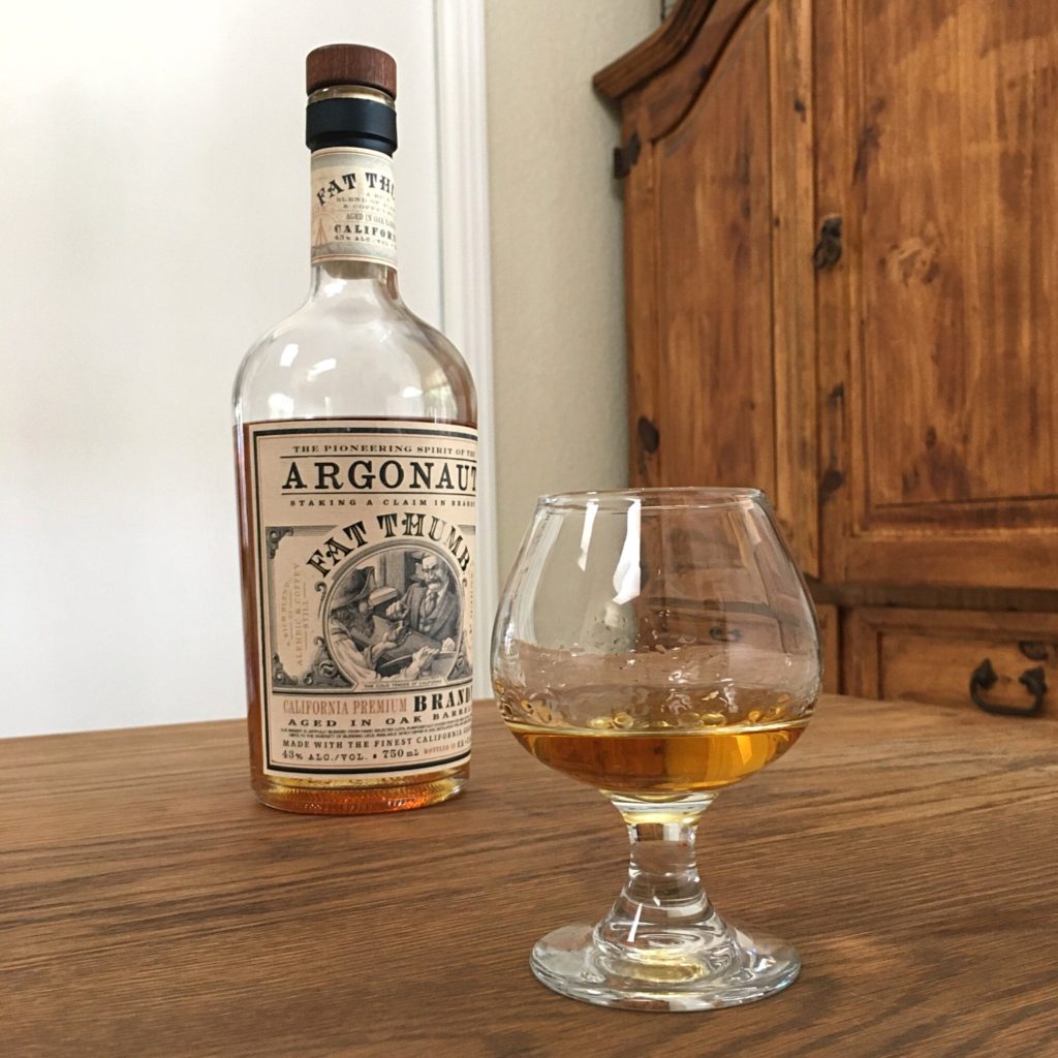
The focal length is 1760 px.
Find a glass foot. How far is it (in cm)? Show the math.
Location: (666, 967)
Opposite edges: (533, 967), (800, 967)
Apparent size = 800 - 533 = 267 px
Actual size ~ 7.0 cm
Distance = focal length * actual size / apparent size = 1760 * 7.0 / 267 = 46.1 cm
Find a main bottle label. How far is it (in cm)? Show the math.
Location: (363, 595)
Opposite edges: (360, 421), (366, 779)
Apparent size = sqrt((366 - 360)**2 + (779 - 421)**2) = 358 px
Actual size ~ 12.9 cm
Distance = focal length * actual size / apparent size = 1760 * 12.9 / 358 = 63.4 cm
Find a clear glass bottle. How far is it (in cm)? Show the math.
Location: (355, 499)
Opposite edges: (345, 44), (361, 811)
Apparent size = sqrt((361 - 345)**2 + (811 - 44)**2) = 767 px
Actual size ~ 27.8 cm
Distance = focal length * actual size / apparent size = 1760 * 27.8 / 767 = 63.8 cm
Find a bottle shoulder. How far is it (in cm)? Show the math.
Location: (353, 367)
Opposite edges: (239, 367), (468, 369)
Apparent size = sqrt((468 - 239)**2 + (369 - 367)**2) = 229 px
Actual size ~ 8.8 cm
Distance = focal length * actual size / apparent size = 1760 * 8.8 / 229 = 67.6 cm
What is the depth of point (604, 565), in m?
0.482
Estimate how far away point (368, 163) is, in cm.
65.1
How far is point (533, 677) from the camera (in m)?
0.489
